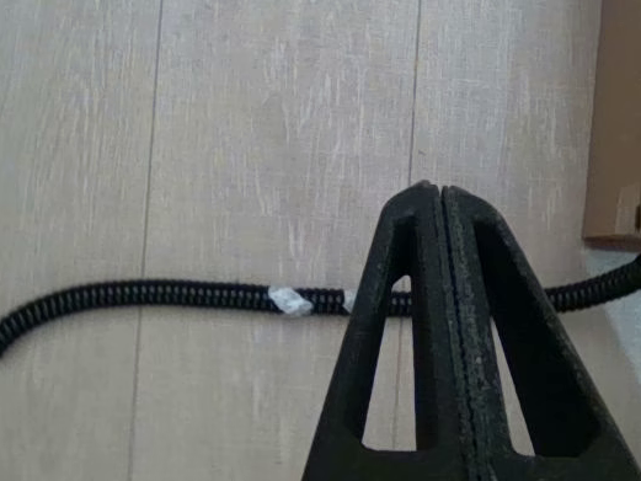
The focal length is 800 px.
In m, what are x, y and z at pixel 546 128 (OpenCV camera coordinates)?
(0.146, -0.073, 0.510)

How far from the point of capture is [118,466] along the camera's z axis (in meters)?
0.496

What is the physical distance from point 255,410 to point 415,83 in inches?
9.03

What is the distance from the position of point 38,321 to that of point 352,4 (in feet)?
0.893

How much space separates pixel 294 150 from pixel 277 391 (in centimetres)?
15.1

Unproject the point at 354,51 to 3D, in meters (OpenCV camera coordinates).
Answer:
(0.021, -0.119, 0.502)

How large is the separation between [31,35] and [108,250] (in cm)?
13.6

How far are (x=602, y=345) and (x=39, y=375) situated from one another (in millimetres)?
353

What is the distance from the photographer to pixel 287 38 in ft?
1.635

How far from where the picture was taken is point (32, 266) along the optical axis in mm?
490

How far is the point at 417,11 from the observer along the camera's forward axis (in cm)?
50.3

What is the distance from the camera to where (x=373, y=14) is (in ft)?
1.645

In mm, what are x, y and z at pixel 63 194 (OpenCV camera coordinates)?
(-155, -28, 491)

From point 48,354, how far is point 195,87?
0.185 m

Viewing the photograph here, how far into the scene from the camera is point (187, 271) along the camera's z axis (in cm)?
49.7

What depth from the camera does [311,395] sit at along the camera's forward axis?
1.655ft

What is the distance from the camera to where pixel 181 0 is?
0.493m

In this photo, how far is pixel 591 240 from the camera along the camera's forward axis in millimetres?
507
